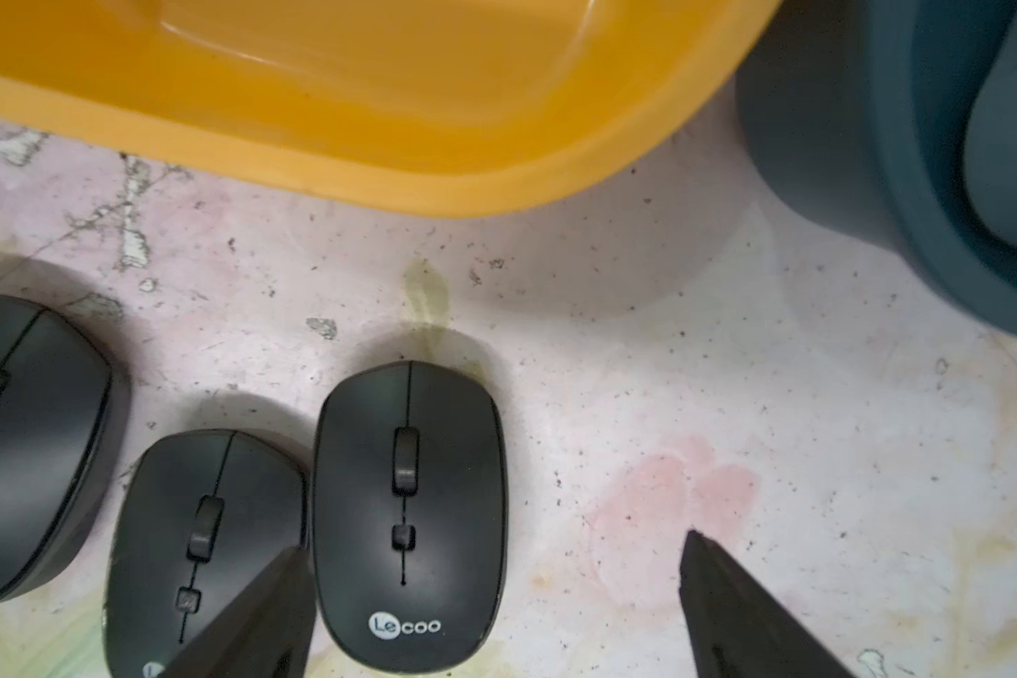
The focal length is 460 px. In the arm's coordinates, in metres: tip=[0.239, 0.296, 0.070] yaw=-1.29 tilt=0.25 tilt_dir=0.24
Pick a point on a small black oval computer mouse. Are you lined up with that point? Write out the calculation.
Small black oval computer mouse: at (214, 513)
Spot straight below the gripper: (496, 467)
Gap right in the picture ≈ -0.082 m
Gap up in the picture ≈ -0.013 m
Picture right, in the arm's axes = (cos(yaw), sin(yaw)) = (cos(-1.29), sin(-1.29)) = (0.277, -0.961)
Picture up, in the arm's axes = (-sin(yaw), cos(yaw)) = (0.961, 0.277)
Move = gap right × picture right + gap up × picture up = -0.082 × (0.277, -0.961) + (-0.013) × (0.961, 0.277) = (-0.035, 0.075) m
Goal = tip + move = (0.239, 0.296) + (-0.035, 0.075) = (0.204, 0.371) m
Length of the move = √((-0.035)² + 0.075²) = 0.083 m
Lined up (within 0.02 m)? 0.083 ≥ 0.02, so no
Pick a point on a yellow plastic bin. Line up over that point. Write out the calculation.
Yellow plastic bin: at (421, 58)
Spot straight below the gripper: (496, 467)
Gap right in the picture ≈ -0.019 m
Gap up in the picture ≈ 0.103 m
Picture right, in the arm's axes = (cos(yaw), sin(yaw)) = (cos(-1.29), sin(-1.29)) = (0.277, -0.961)
Picture up, in the arm's axes = (-sin(yaw), cos(yaw)) = (0.961, 0.277)
Move = gap right × picture right + gap up × picture up = -0.019 × (0.277, -0.961) + 0.103 × (0.961, 0.277) = (0.094, 0.047) m
Goal = tip + move = (0.239, 0.296) + (0.094, 0.047) = (0.333, 0.343) m
Length of the move = √(0.094² + 0.047²) = 0.105 m
Lined up to begin with (within 0.02 m)? 0.105 ≥ 0.02, so no
